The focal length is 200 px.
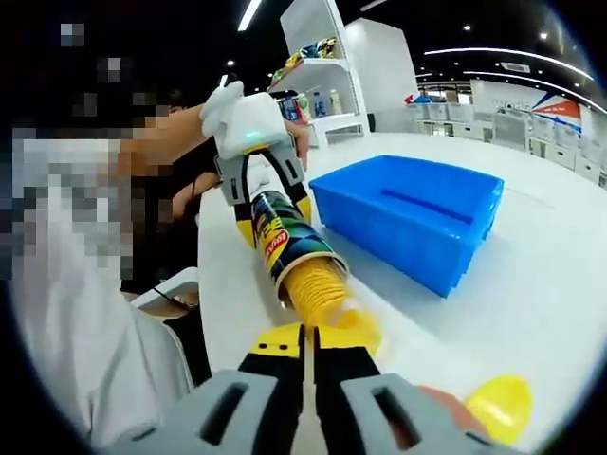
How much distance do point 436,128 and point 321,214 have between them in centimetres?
254.5

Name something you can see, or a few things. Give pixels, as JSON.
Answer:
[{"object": "yellow lid", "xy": [501, 403]}, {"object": "blue plastic box", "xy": [417, 213]}, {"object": "white table", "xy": [560, 284]}]

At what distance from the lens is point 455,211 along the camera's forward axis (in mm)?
245

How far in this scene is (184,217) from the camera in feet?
2.63

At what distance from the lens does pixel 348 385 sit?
0.05 meters

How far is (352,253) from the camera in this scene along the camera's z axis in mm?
245

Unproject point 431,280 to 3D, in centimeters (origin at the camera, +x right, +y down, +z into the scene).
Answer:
(10.9, 4.8, 15.9)

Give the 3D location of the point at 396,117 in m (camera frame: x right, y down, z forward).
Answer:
(0.874, -1.173, 1.741)

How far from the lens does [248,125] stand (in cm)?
15.6

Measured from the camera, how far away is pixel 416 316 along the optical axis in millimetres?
148

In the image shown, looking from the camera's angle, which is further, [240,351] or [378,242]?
[378,242]

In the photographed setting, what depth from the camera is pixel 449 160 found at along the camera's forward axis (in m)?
0.47

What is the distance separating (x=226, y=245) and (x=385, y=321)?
291 millimetres

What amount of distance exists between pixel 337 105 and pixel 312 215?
1.03 metres

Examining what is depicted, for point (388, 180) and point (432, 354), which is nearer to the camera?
point (432, 354)

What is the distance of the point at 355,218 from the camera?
0.748ft

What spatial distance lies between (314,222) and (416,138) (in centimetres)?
84.0

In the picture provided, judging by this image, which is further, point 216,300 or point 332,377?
point 216,300
